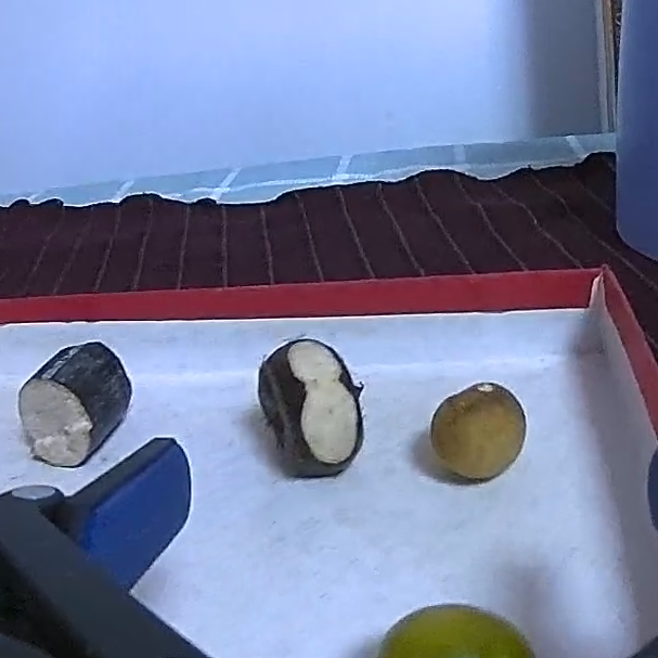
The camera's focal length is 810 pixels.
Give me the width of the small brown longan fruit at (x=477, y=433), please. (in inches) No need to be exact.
1 inch
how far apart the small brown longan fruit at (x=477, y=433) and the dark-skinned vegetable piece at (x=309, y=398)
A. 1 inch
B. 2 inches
B. 2 inches
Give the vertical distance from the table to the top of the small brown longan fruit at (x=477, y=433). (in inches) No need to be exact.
1 inch
